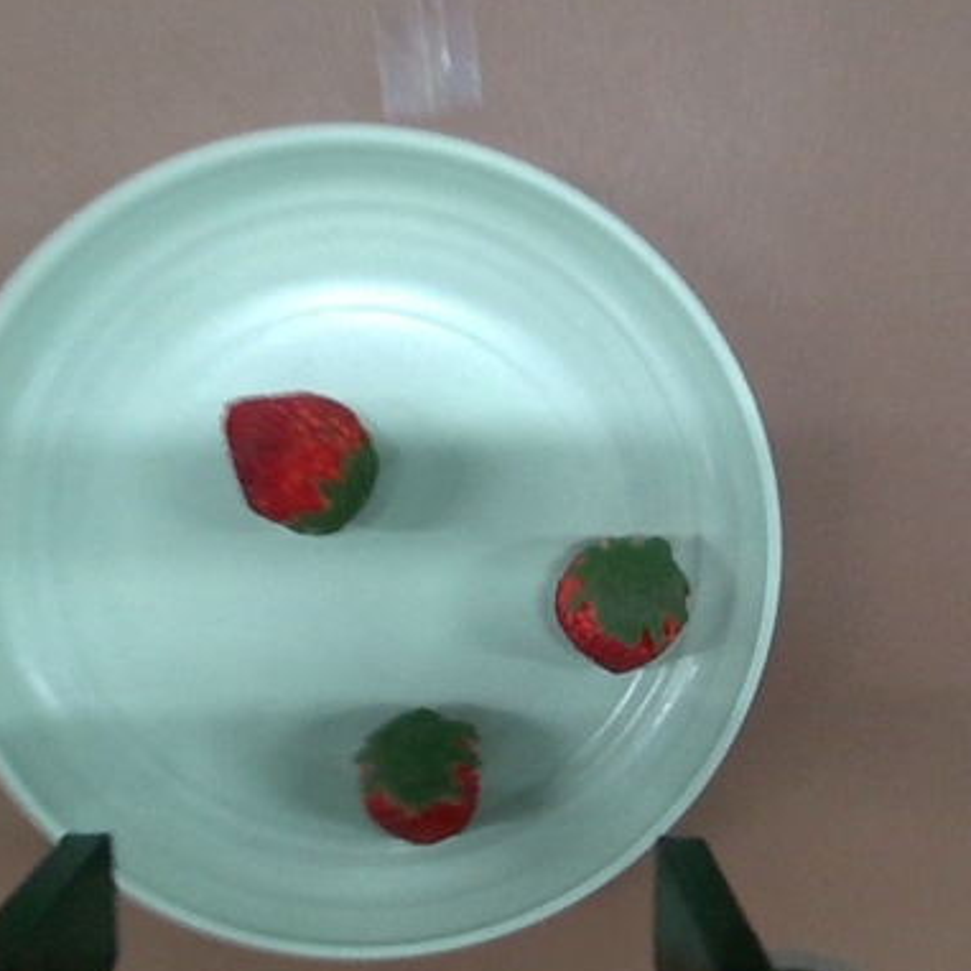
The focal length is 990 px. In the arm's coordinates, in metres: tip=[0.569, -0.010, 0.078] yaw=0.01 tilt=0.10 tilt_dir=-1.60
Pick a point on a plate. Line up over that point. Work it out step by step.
Plate: pixel (172, 668)
Spot straight below the gripper: (409, 666)
Error right in the image ≈ -0.061 m
Error up in the image ≈ 0.002 m
Image right, in the arm's axes = (cos(yaw), sin(yaw)) = (cos(0.01), sin(0.01)) = (1.000, 0.010)
Image up, in the arm's axes = (-sin(yaw), cos(yaw)) = (-0.010, 1.000)
Move = error right × image right + error up × image up = -0.061 × (1.000, 0.010) + 0.002 × (-0.010, 1.000) = (-0.061, 0.001) m
Goal = tip + move = (0.569, -0.010) + (-0.061, 0.001) = (0.508, -0.009) m
Length of the move = √((-0.061)² + 0.001²) = 0.061 m
Lined up to begin with (within 0.02 m)? 0.061 ≥ 0.02, so no
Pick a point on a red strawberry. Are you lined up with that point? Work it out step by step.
Red strawberry: pixel (302, 452)
Spot straight below the gripper: (409, 666)
Error right in the image ≈ -0.021 m
Error up in the image ≈ 0.060 m
Image right, in the arm's axes = (cos(yaw), sin(yaw)) = (cos(0.01), sin(0.01)) = (1.000, 0.010)
Image up, in the arm's axes = (-sin(yaw), cos(yaw)) = (-0.010, 1.000)
Move = error right × image right + error up × image up = -0.021 × (1.000, 0.010) + 0.060 × (-0.010, 1.000) = (-0.022, 0.060) m
Goal = tip + move = (0.569, -0.010) + (-0.022, 0.060) = (0.547, 0.050) m
Length of the move = √((-0.022)² + 0.060²) = 0.064 m
Lined up (within 0.02 m)? 0.064 ≥ 0.02, so no
